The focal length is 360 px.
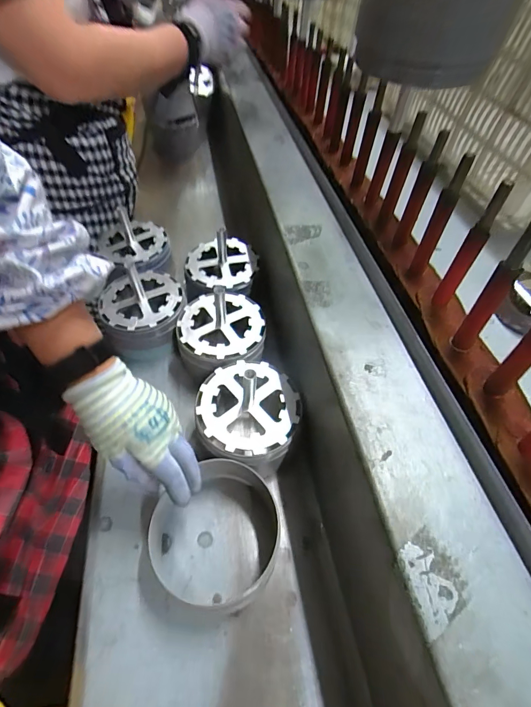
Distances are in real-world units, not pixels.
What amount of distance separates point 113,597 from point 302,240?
47.2cm

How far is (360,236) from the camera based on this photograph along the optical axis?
46.3 centimetres

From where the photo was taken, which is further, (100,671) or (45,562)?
(45,562)

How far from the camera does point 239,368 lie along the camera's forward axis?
0.475 metres

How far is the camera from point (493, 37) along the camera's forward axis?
0.304m

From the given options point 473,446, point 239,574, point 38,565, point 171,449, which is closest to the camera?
point 473,446

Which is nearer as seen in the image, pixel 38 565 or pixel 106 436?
pixel 106 436

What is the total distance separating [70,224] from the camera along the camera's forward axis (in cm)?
29.8

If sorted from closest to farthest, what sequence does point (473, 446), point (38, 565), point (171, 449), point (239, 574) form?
point (473, 446) → point (171, 449) → point (239, 574) → point (38, 565)

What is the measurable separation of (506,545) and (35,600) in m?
0.548

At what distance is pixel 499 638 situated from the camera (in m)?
0.235

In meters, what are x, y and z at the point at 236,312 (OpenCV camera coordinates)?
(-0.045, -0.062, 0.535)

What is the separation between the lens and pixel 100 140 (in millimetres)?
606

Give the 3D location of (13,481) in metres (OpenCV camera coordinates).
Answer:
(-0.254, 0.127, 0.354)

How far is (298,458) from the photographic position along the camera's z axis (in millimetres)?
510

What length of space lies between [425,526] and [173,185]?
1.012 m

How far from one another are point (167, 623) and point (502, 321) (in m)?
0.476

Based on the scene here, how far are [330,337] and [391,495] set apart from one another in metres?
0.157

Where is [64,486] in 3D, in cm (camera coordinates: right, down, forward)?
(-28.6, 18.6, 50.4)

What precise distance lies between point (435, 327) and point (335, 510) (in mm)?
215

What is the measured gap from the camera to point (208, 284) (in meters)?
0.584

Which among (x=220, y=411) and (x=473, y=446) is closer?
(x=473, y=446)

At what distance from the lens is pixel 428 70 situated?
0.315m
